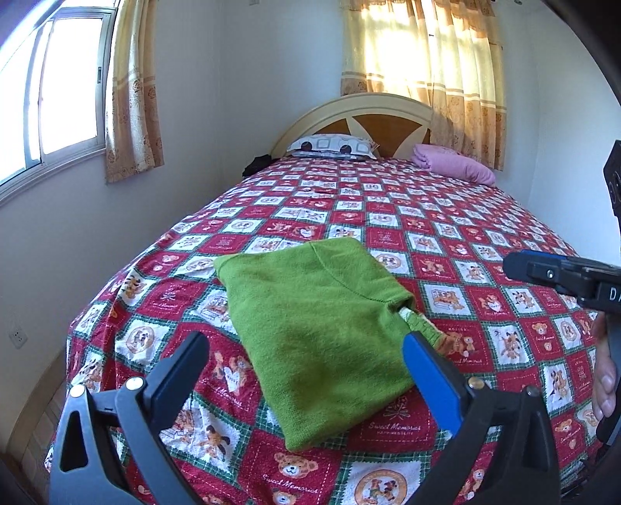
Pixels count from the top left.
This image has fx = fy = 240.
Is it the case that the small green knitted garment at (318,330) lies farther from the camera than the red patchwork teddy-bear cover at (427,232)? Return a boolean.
False
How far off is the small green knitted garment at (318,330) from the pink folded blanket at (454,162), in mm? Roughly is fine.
1494 mm
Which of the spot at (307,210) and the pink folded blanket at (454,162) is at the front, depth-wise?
The spot at (307,210)
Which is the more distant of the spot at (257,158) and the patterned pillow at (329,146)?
The spot at (257,158)
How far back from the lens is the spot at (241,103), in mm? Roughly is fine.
1639 mm
